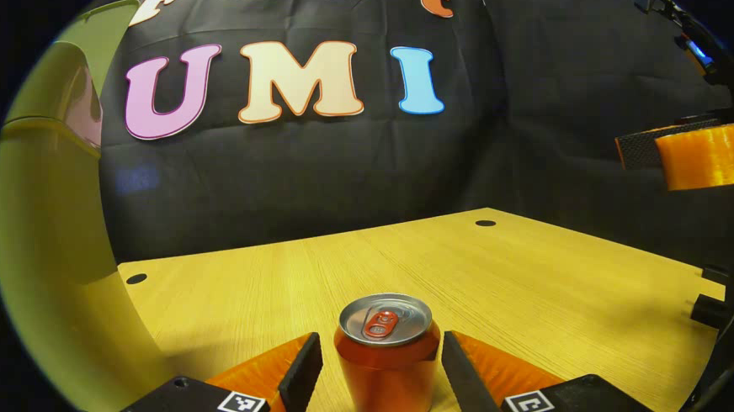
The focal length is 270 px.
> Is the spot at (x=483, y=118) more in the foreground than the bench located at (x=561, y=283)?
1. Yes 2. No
2.
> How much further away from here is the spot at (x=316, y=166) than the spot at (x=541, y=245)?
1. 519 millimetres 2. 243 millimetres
2.
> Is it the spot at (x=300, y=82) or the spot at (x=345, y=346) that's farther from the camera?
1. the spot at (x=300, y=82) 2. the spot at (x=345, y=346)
1.
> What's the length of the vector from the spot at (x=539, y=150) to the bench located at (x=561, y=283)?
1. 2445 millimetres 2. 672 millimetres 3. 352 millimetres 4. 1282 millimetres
2.
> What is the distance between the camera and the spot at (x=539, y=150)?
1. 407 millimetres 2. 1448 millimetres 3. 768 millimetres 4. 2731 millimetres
3.
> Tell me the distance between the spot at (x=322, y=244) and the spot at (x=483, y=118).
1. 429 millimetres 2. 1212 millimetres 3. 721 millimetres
3.
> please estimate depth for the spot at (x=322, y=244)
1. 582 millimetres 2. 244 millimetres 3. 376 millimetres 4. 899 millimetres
1.
